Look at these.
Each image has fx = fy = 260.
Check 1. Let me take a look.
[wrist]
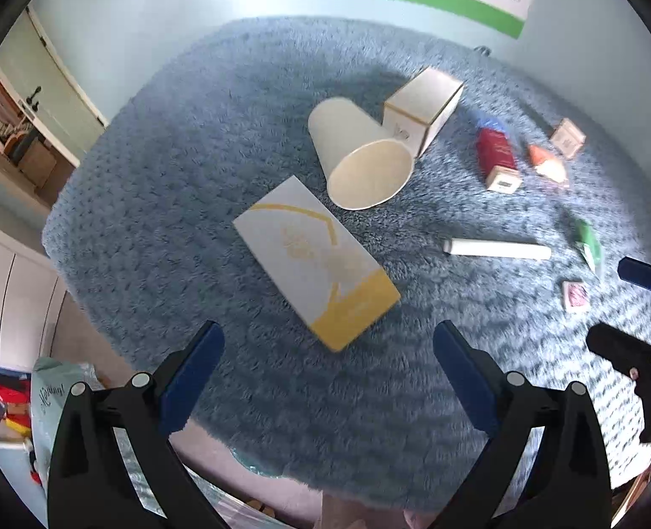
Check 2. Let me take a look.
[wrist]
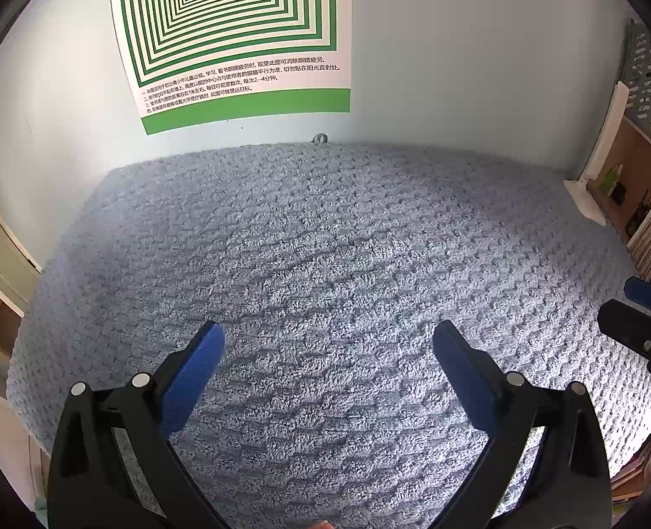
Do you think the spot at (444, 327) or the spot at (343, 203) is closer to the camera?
spot at (444, 327)
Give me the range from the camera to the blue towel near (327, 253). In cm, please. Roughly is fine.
30
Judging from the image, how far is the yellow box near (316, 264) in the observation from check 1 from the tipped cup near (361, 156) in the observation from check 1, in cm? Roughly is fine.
8
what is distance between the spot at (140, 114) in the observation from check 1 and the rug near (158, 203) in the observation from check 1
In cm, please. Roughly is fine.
23
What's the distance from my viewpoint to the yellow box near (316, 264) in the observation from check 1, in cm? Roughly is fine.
16
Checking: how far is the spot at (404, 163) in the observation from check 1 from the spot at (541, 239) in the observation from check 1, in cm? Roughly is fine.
16
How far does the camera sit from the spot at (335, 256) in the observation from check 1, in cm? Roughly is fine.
16
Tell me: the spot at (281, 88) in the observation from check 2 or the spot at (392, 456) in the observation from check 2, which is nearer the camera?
spot at (392, 456) in the observation from check 2
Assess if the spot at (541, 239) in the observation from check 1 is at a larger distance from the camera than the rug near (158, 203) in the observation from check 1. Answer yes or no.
no
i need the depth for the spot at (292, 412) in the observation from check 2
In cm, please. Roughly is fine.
20
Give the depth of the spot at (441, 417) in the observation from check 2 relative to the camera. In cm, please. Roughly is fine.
19
